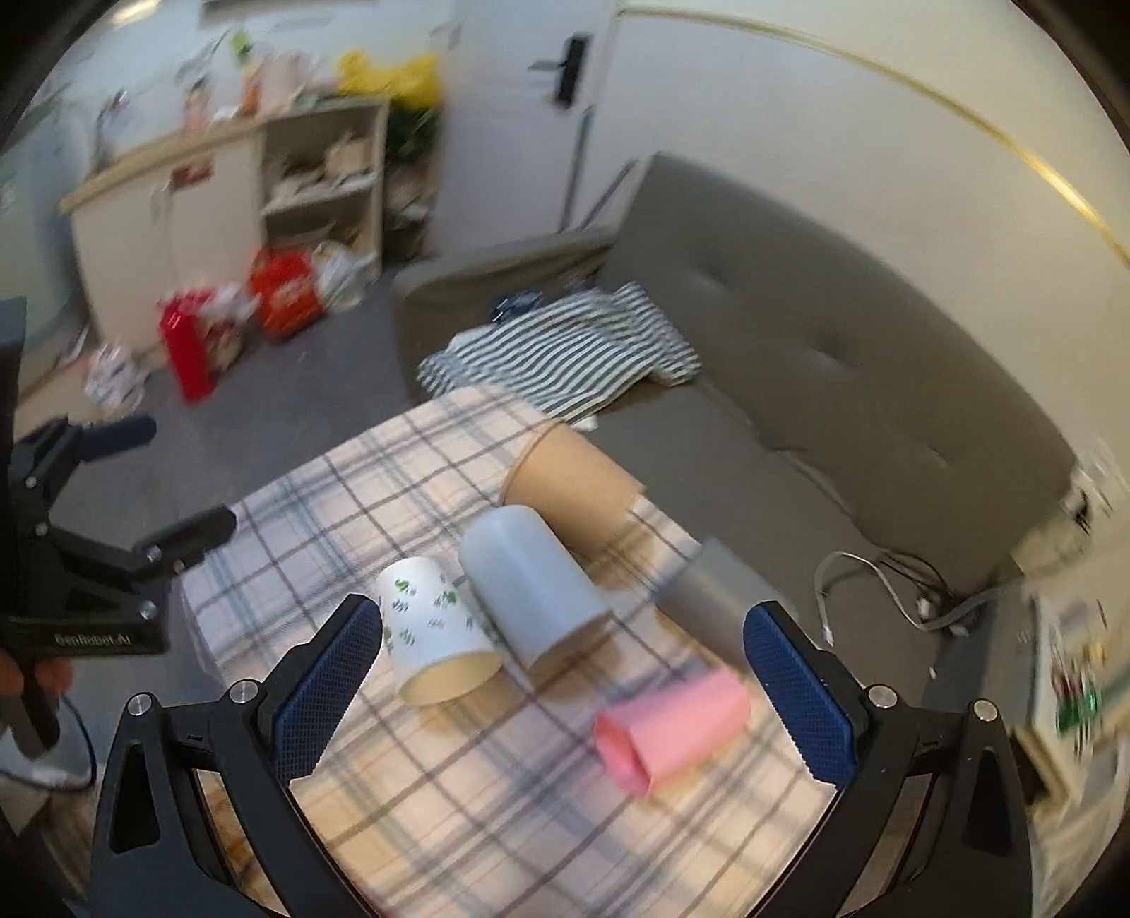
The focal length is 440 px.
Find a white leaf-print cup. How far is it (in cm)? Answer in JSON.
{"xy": [435, 643], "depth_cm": 22.1}
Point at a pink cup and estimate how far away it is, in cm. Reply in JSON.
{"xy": [671, 728], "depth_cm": 22.0}
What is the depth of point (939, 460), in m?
0.59
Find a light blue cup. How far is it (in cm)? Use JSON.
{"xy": [537, 594], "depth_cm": 25.6}
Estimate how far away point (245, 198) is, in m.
0.92
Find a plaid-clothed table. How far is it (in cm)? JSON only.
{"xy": [438, 813], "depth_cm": 20.5}
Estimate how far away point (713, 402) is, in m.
0.90
